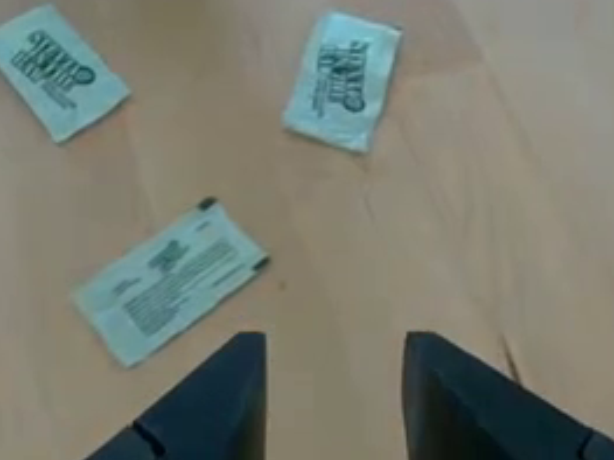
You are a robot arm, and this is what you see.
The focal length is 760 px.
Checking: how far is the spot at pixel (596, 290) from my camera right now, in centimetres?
26.4 centimetres
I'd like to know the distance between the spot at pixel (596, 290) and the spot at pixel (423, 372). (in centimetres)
18.9 centimetres
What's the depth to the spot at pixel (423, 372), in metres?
0.094 metres
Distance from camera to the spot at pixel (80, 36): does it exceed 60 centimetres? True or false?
false
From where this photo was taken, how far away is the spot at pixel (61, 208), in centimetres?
26.3 centimetres
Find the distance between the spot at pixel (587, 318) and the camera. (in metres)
0.259 metres
